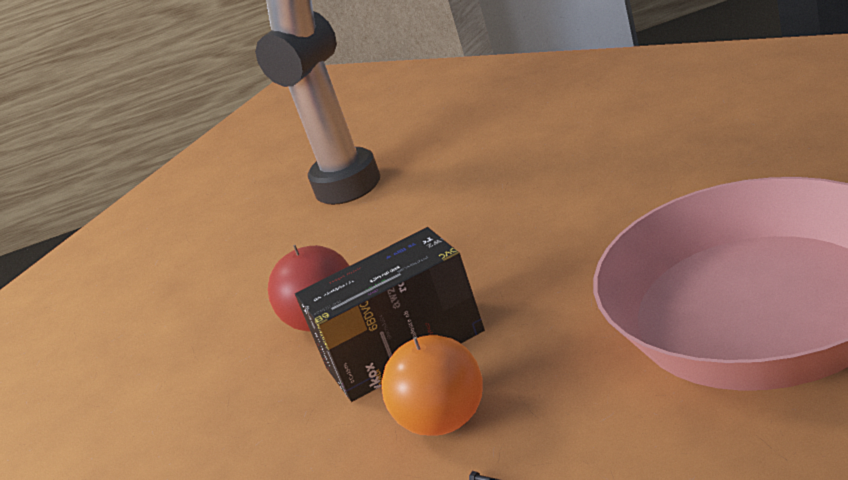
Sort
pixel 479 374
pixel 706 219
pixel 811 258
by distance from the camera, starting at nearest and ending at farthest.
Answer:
1. pixel 479 374
2. pixel 811 258
3. pixel 706 219

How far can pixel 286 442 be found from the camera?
2.717 ft

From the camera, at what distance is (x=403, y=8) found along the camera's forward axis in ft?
8.685

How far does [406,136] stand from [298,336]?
15.53 inches

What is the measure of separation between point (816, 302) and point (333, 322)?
367mm

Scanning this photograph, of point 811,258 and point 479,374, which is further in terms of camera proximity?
point 811,258

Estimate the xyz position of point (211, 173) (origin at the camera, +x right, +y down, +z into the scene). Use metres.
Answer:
(-0.277, -0.087, 1.355)

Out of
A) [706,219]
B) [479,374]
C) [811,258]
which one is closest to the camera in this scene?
[479,374]

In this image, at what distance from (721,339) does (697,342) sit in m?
0.018

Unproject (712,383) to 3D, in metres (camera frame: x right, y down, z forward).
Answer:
(0.203, 0.101, 0.732)

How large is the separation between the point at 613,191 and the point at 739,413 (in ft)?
1.142

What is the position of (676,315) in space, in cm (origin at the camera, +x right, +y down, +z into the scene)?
(19.8, 5.9, 81.5)

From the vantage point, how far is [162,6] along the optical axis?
310.6 cm

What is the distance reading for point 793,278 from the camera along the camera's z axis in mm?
812

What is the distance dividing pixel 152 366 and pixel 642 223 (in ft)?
1.558

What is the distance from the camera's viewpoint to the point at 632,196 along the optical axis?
0.996m

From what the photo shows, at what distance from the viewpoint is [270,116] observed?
4.831 ft

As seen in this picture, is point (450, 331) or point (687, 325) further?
point (450, 331)

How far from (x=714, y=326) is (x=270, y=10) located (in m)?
0.560

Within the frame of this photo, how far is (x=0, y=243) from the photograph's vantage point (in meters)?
3.350

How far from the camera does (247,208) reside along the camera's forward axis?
1.230 m

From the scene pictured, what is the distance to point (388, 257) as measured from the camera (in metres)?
0.865

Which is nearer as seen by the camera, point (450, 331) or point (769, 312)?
point (769, 312)
